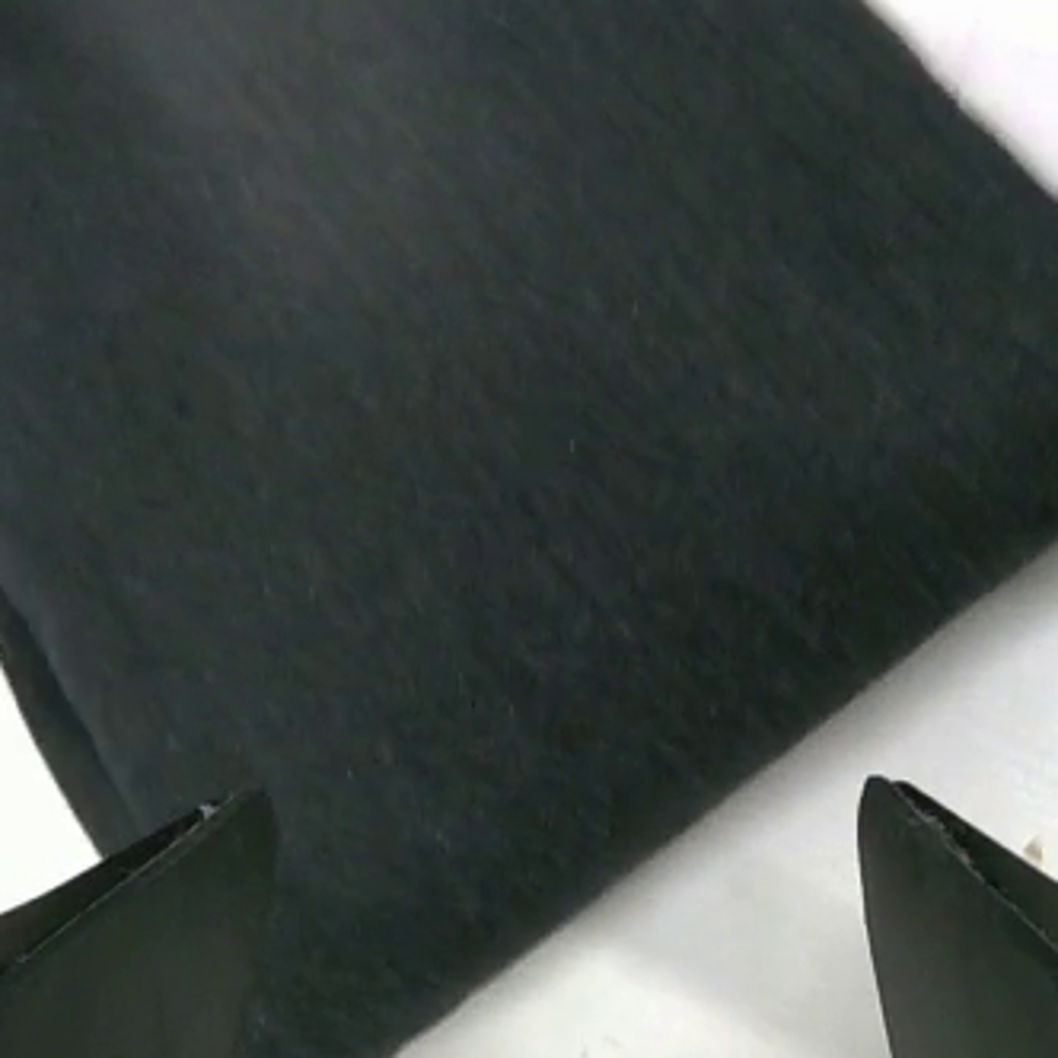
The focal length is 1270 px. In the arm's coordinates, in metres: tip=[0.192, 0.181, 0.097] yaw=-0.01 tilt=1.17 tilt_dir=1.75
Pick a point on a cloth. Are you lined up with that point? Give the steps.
Cloth: at (470, 348)
Spot straight below the gripper: (752, 865)
Offset right in the image ≈ -0.036 m
Offset up in the image ≈ 0.088 m
Image right, in the arm's axes = (cos(yaw), sin(yaw)) = (cos(-0.01), sin(-0.01)) = (1.000, -0.010)
Image up, in the arm's axes = (-sin(yaw), cos(yaw)) = (0.010, 1.000)
Move = offset right × image right + offset up × image up = -0.036 × (1.000, -0.010) + 0.088 × (0.010, 1.000) = (-0.035, 0.088) m
New position = tip + move = (0.192, 0.181) + (-0.035, 0.088) = (0.157, 0.269) m
Distance to move = √((-0.035)² + 0.088²) = 0.095 m
Lined up (within 0.02 m)? 0.095 ≥ 0.02, so no
